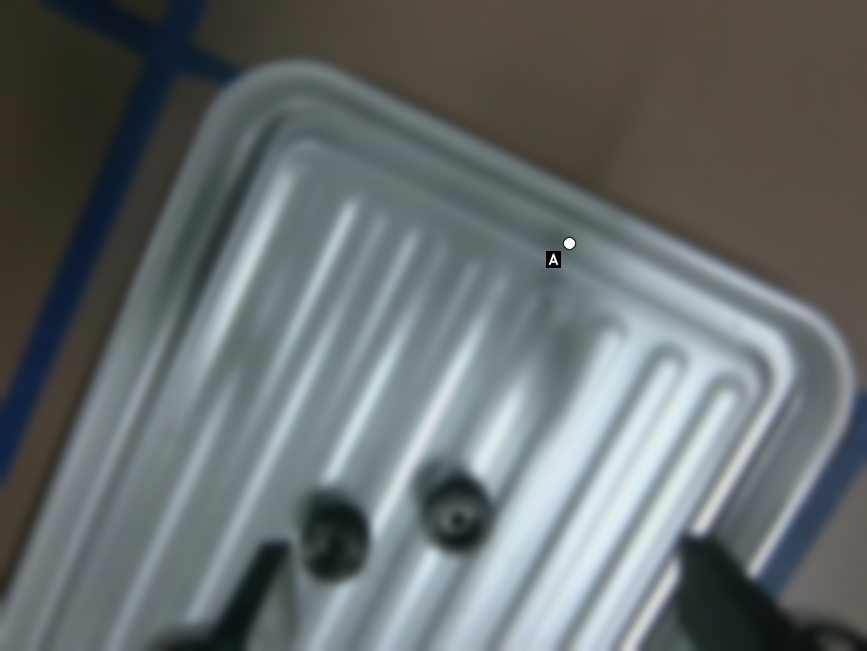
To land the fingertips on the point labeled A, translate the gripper 3 centimeters to the right, 8 centimeters up and 4 centimeters forward.
